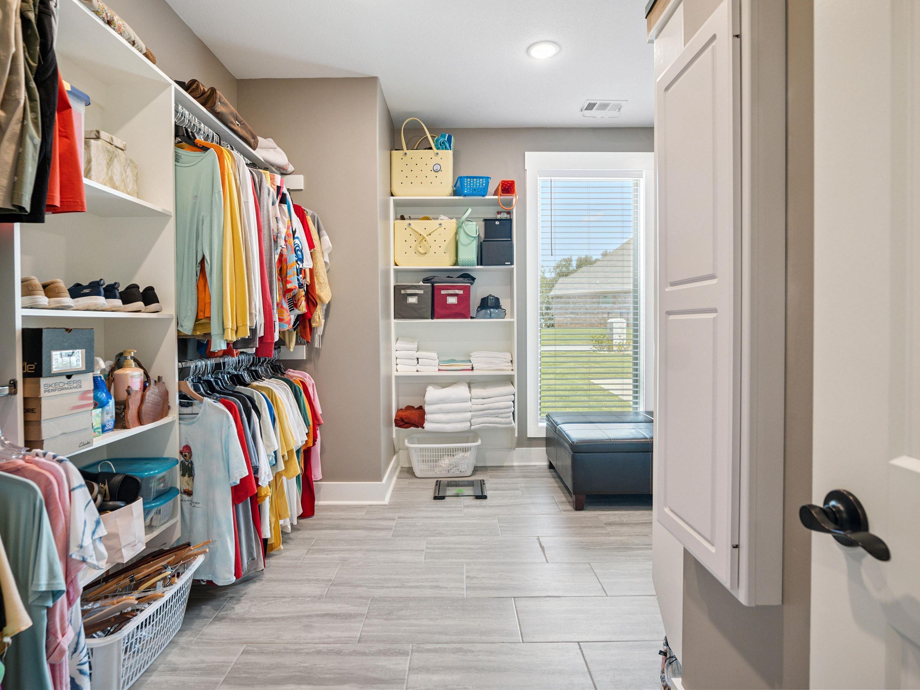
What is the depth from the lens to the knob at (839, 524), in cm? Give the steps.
Opposite edges: (799, 512), (890, 554)
Actual span across the line of sight ≈ 12.4 cm
Span in pixels = sqrt((890 - 799)^2 + (554 - 512)^2) = 100 px
Focal length ≈ 470 px
Depth = focal length * actual span / span in pixels = 470 * 12.4 / 100 = 58.3 cm
